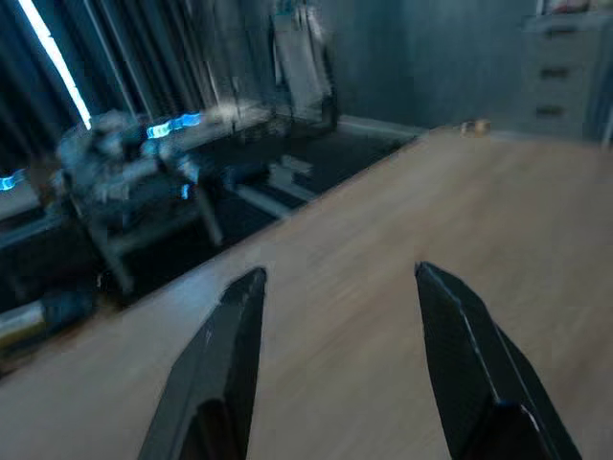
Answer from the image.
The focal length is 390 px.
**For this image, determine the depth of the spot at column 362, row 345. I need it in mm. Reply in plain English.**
Judging by eye, the spot at column 362, row 345 is 363 mm from the camera.

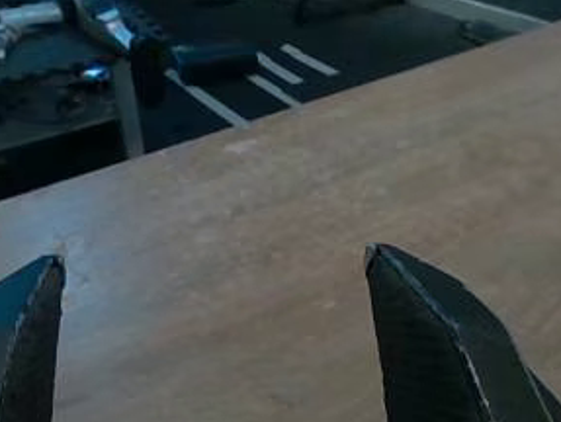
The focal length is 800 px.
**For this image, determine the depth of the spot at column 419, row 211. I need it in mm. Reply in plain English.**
Judging by eye, the spot at column 419, row 211 is 540 mm from the camera.

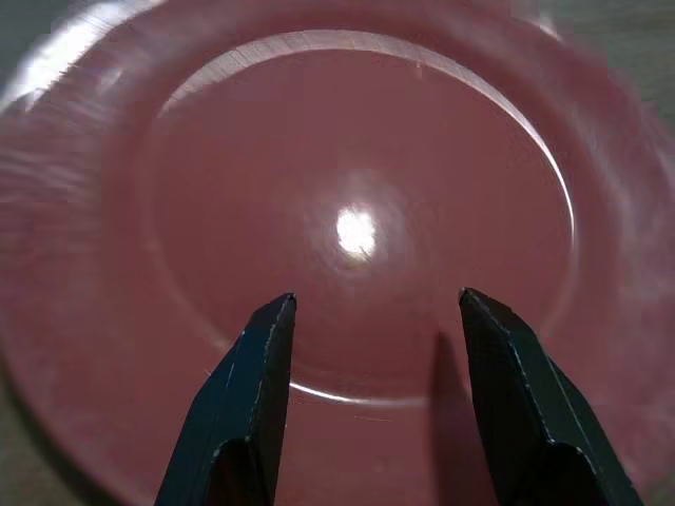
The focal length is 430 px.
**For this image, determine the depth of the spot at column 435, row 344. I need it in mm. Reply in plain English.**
Judging by eye, the spot at column 435, row 344 is 121 mm from the camera.

